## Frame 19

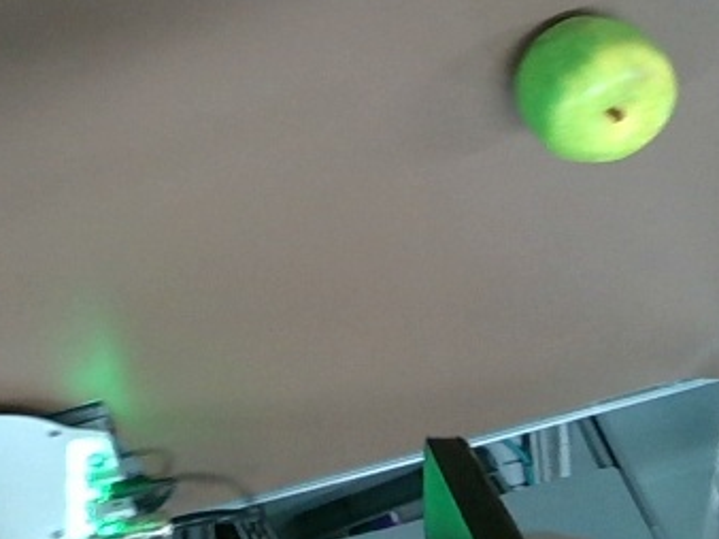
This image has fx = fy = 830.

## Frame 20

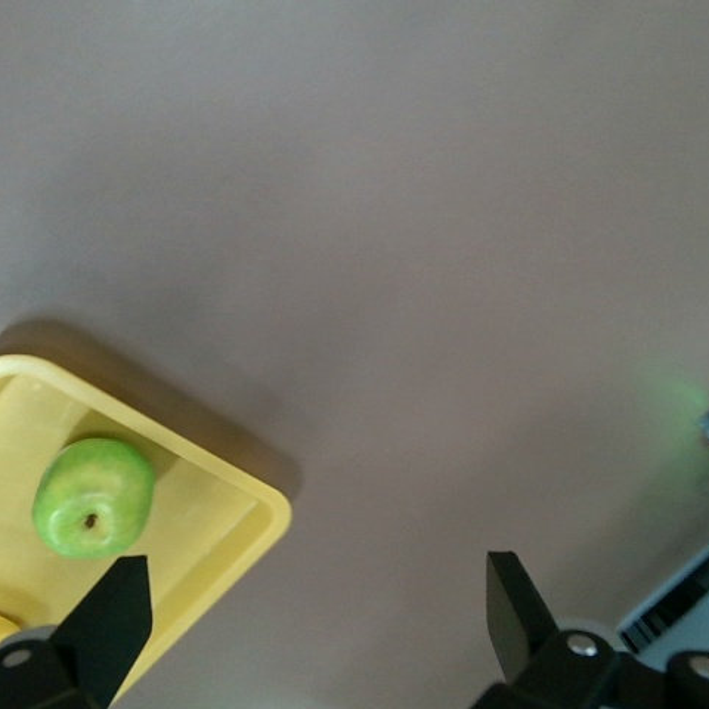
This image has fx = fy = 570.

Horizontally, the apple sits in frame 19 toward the right.
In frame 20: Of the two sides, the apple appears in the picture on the left.
